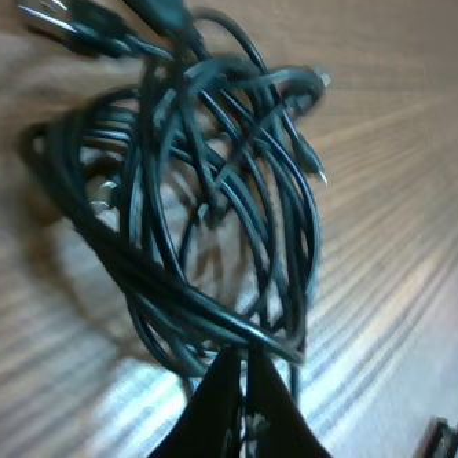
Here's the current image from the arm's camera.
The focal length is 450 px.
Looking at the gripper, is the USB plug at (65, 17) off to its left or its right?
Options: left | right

left

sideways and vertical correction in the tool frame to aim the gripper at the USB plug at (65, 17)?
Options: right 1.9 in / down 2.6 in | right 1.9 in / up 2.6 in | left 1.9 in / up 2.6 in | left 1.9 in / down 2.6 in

left 1.9 in / up 2.6 in

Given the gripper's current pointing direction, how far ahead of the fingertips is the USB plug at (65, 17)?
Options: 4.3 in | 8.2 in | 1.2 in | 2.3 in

2.3 in

